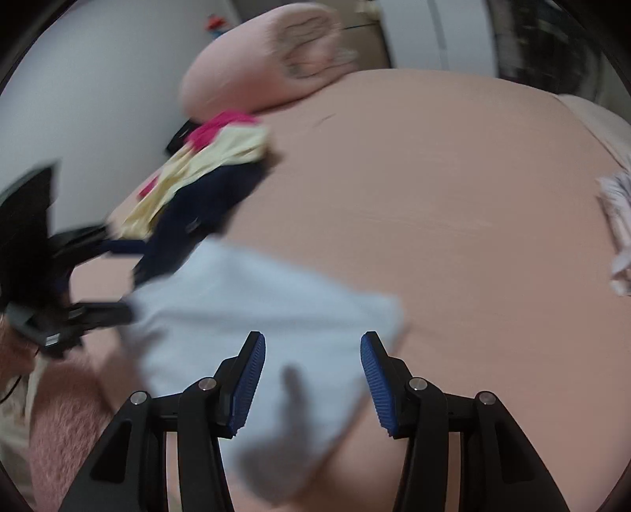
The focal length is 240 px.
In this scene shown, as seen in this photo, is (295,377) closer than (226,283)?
Yes

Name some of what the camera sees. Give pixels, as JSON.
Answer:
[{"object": "pink pillow", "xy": [268, 62]}]

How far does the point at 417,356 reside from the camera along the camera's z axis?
146 mm

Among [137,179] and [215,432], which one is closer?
[215,432]

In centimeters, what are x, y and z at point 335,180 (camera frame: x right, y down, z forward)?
(2.8, -11.3, 29.2)

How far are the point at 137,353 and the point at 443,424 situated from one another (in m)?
0.291

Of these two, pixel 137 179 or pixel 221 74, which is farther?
pixel 137 179

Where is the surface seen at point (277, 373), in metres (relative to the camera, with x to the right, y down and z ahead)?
(-0.027, 0.077, 0.165)

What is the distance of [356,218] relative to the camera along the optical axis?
0.240 meters

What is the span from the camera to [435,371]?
136mm

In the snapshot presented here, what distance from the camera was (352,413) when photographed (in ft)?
0.444

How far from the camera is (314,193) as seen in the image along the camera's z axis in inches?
11.31

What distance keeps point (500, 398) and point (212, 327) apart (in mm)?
240

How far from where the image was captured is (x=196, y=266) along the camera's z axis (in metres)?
0.252

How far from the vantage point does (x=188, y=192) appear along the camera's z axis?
297 millimetres

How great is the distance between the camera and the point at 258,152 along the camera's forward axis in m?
0.342

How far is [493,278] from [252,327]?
0.205 metres

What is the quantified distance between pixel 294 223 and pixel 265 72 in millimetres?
611
